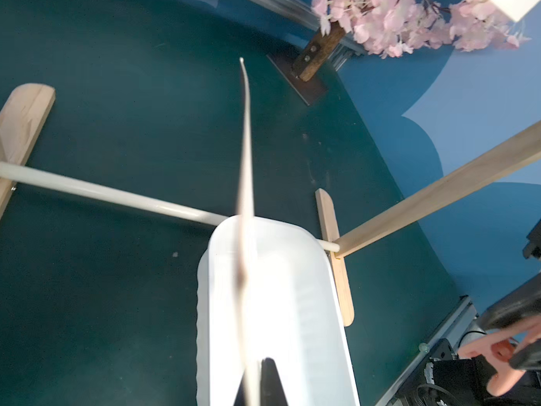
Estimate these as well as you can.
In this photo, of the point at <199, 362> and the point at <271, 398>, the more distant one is the point at <199, 362>.
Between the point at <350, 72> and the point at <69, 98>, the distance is 0.675 meters.
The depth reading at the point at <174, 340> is 0.247 meters.
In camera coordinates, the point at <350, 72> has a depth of 0.742 meters.
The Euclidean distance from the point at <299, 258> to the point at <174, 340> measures 0.170 meters.
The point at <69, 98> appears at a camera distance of 0.284 meters.
